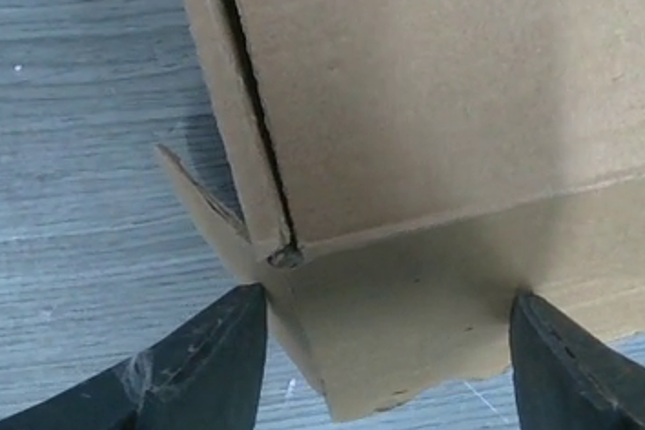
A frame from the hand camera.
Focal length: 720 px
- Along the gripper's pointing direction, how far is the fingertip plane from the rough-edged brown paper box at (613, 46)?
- 12 mm
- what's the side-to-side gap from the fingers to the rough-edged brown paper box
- 37 mm to the right
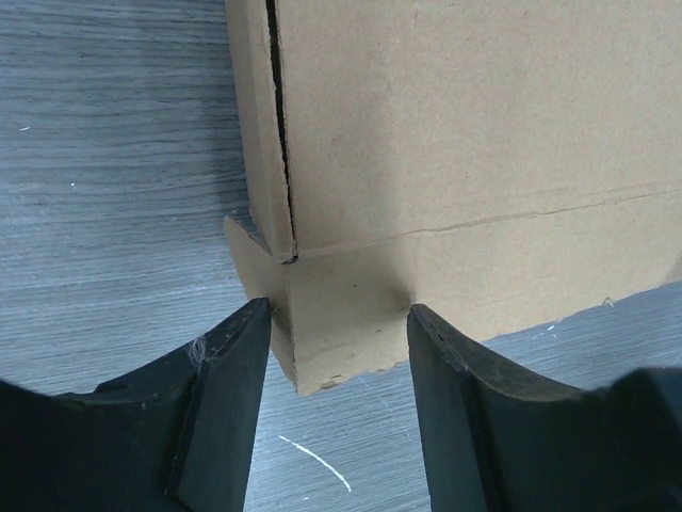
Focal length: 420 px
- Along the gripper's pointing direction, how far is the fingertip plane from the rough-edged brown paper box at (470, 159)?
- 25 mm
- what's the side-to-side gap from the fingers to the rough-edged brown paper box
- 42 mm to the right
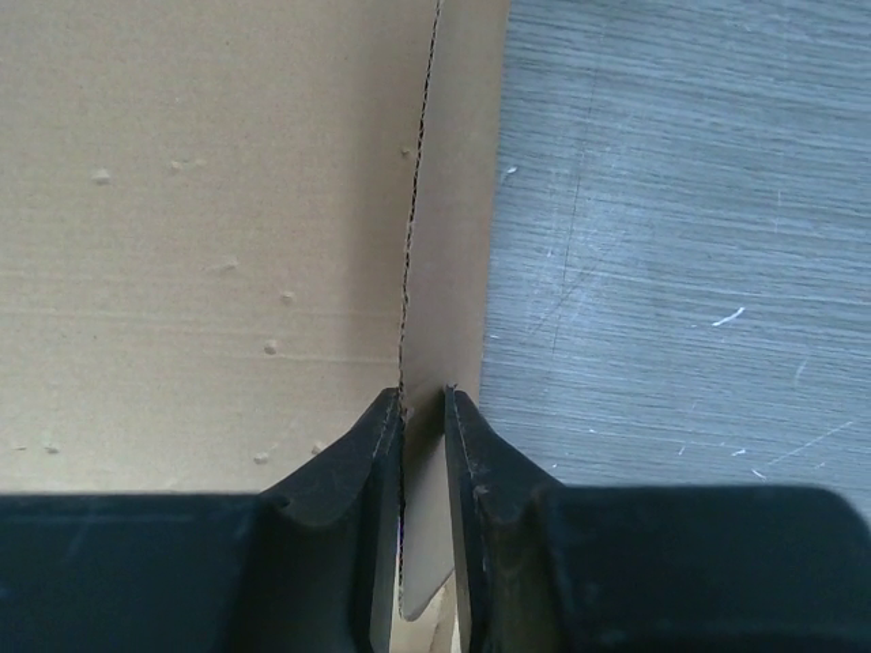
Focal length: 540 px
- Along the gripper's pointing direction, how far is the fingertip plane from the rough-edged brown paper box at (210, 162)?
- 77 mm
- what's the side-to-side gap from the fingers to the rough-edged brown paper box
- 71 mm to the left
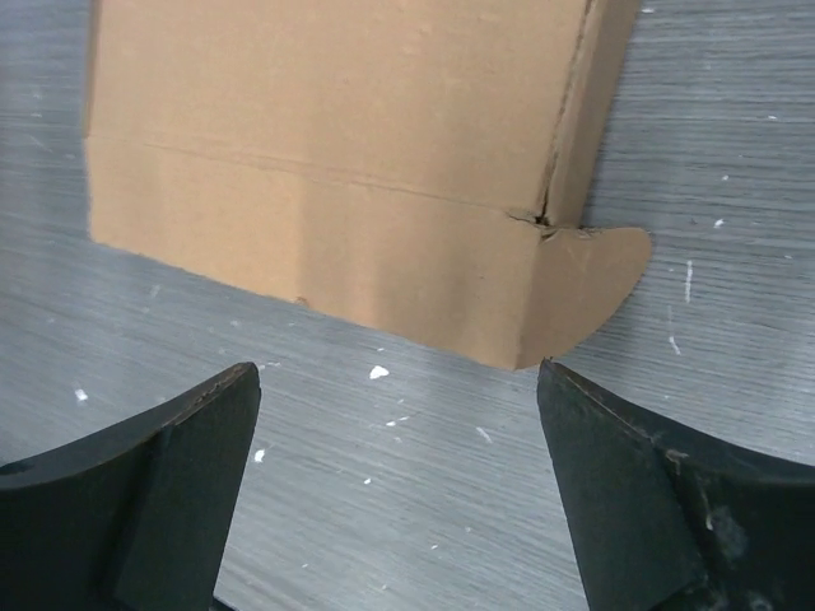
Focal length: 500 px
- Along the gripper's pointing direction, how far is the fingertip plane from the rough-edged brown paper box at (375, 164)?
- 88 mm
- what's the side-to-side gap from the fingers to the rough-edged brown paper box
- 8 mm to the left
